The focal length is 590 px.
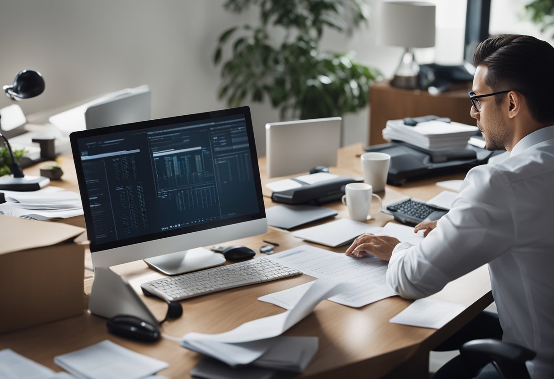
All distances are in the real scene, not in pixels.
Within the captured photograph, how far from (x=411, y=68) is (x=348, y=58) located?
0.55 meters

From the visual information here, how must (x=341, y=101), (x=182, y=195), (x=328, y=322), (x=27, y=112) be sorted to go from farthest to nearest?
(x=341, y=101), (x=27, y=112), (x=182, y=195), (x=328, y=322)

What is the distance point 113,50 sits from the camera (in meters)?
3.57

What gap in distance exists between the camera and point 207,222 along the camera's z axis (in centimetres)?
165

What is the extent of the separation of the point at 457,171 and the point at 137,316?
1.72m

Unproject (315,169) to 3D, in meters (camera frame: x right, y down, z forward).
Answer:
(0.16, -0.08, 2.44)

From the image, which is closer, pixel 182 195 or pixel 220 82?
pixel 182 195

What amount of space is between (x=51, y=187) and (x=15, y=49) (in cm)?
108

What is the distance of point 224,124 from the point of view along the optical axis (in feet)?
5.48

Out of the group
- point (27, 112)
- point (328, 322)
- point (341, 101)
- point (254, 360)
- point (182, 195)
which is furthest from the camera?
point (341, 101)

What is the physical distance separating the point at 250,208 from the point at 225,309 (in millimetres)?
384

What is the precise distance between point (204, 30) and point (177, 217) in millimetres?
2828

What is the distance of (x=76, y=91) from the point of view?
3.38 metres

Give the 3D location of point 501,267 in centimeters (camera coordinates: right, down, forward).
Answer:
(54, 19, 141)

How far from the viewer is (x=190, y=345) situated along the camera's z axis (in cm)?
120

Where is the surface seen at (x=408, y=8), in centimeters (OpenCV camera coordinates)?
(80, -111, 360)

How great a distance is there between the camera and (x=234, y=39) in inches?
171

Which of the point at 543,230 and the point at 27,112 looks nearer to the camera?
the point at 543,230

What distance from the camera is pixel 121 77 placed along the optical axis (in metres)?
3.67

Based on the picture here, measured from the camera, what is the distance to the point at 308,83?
13.3ft

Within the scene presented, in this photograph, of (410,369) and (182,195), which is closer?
(410,369)

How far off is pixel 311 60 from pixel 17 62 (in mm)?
1940

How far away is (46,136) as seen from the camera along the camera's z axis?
2688 millimetres
